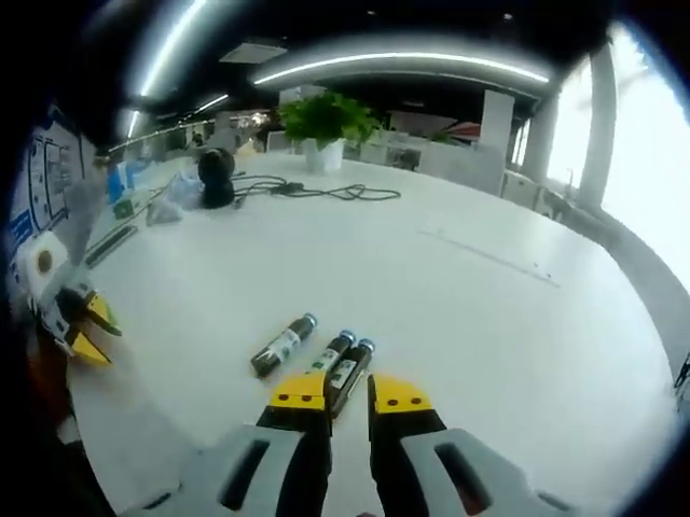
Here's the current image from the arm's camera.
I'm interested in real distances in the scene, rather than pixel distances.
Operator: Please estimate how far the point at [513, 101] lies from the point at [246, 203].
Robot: Just about 515.0 cm.
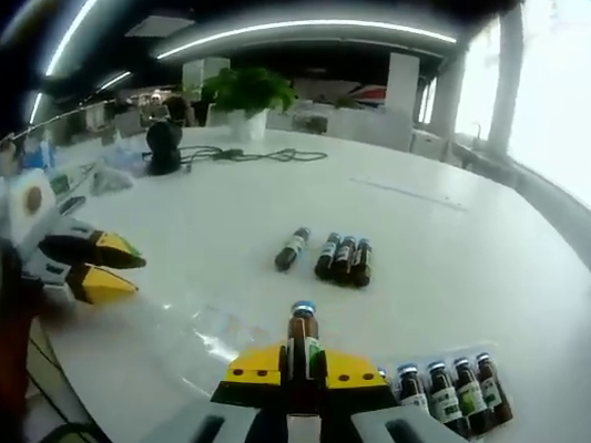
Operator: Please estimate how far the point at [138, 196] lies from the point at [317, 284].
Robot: Just about 40.1 cm.
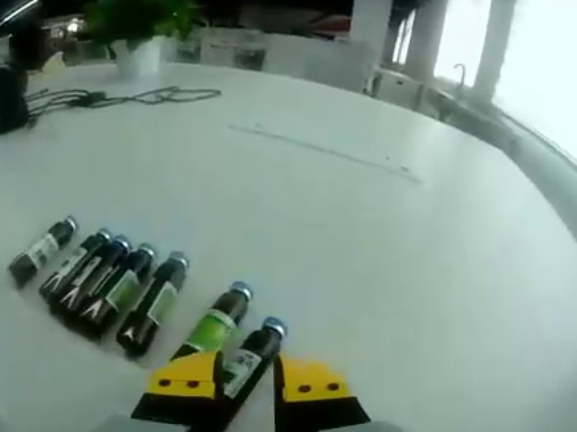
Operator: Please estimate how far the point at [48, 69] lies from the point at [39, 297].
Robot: Just about 147.5 cm.
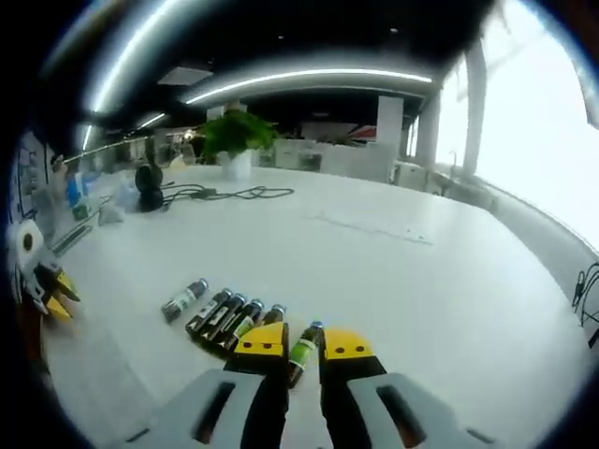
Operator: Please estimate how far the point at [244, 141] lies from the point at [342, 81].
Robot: Just about 427.8 cm.
